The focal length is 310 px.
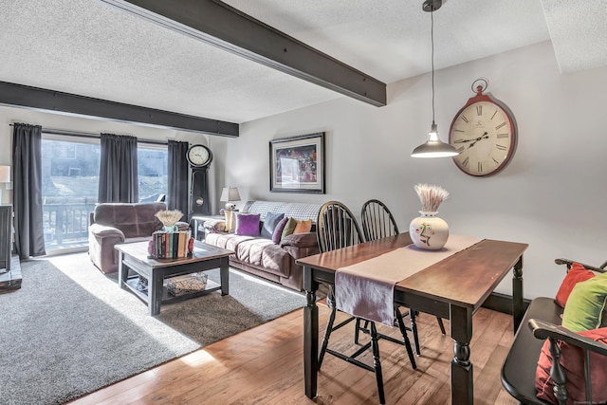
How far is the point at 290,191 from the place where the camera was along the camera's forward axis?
4.79 metres

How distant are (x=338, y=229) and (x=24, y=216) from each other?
5002 millimetres

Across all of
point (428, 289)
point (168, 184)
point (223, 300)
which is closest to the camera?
point (428, 289)

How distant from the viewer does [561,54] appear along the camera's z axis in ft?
7.18

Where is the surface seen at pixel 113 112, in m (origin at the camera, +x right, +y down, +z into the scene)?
(-2.61, -1.24, 4.21)

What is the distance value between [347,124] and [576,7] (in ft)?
8.30

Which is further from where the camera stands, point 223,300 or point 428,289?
point 223,300

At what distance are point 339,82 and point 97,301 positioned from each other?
3192 millimetres

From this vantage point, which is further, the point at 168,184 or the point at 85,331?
the point at 168,184

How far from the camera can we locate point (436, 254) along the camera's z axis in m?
1.85

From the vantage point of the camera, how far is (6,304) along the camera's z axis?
2.93 metres

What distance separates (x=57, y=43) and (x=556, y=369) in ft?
12.2

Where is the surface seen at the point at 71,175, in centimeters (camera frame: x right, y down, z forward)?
(-396, -45, 525)

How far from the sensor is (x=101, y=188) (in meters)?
5.34

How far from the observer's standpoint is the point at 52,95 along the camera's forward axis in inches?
147

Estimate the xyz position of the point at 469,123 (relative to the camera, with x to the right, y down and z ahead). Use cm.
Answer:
(160, -76, 296)

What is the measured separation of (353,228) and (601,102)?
238 cm

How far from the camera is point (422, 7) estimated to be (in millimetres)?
2057

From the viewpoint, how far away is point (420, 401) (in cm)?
168

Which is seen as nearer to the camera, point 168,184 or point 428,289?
point 428,289

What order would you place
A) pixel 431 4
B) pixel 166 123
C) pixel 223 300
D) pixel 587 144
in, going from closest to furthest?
pixel 431 4
pixel 587 144
pixel 223 300
pixel 166 123

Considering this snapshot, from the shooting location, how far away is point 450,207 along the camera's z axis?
314 cm

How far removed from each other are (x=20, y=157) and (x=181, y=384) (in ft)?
15.8
